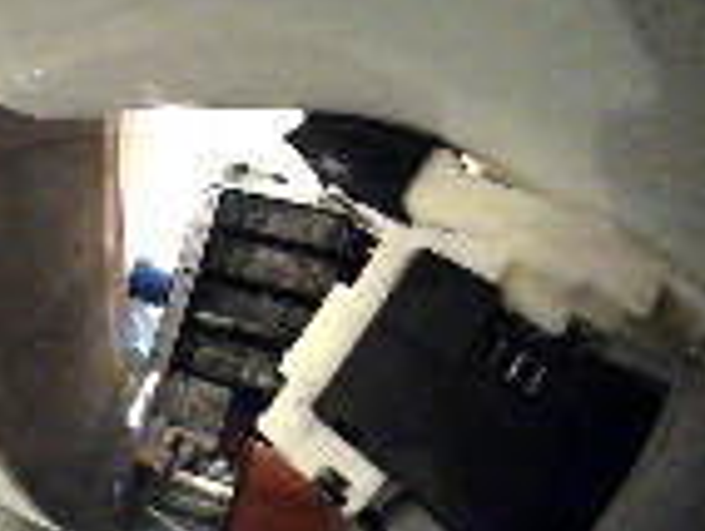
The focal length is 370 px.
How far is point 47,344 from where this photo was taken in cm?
190.9

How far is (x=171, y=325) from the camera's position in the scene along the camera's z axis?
3055 millimetres

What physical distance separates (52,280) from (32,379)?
2.312ft

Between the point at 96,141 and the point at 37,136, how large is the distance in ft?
2.03

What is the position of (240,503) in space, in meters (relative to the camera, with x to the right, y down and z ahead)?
(-0.675, 1.641, 2.220)

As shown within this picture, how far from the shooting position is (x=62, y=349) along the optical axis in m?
2.10

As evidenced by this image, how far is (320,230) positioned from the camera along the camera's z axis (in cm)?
365.4

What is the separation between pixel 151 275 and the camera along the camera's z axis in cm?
347.7

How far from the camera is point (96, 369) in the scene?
266.2 cm

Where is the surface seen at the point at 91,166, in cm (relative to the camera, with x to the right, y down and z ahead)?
(-159.2, -75.8, 211.6)

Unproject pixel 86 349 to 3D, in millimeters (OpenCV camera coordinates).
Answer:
(-2086, 599, 2477)

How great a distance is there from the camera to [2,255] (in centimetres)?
139.5

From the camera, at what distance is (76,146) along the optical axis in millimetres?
1901

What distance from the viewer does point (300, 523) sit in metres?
2.33
